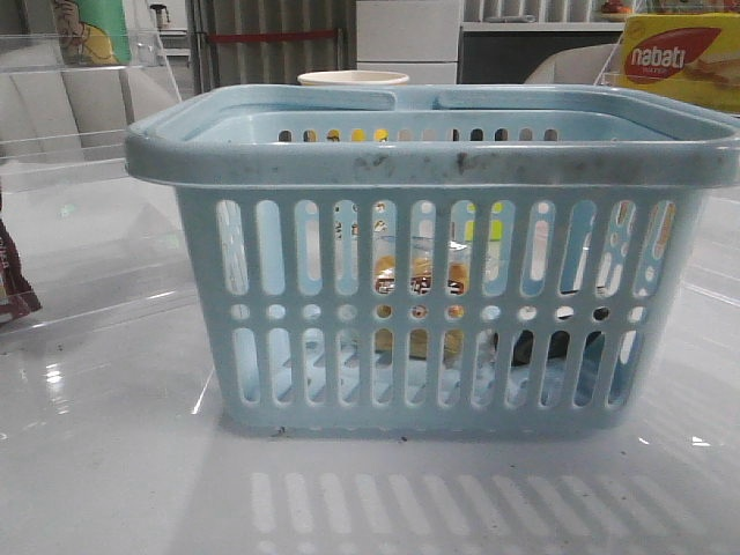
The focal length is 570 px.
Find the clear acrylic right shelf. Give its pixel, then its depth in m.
(611, 76), 0.666 m
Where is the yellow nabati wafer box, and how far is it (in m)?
(689, 57), 0.591 m
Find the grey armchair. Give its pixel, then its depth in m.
(583, 64), 1.628 m
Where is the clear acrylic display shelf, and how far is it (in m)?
(96, 237), 0.664 m
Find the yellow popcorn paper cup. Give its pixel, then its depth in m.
(349, 78), 0.680 m
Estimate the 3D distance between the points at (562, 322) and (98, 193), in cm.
74.0
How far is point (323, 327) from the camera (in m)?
0.307
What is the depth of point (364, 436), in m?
0.350
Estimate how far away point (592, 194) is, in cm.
27.0
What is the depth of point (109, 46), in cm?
57.2
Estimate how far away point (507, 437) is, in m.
0.347
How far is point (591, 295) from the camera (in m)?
0.296
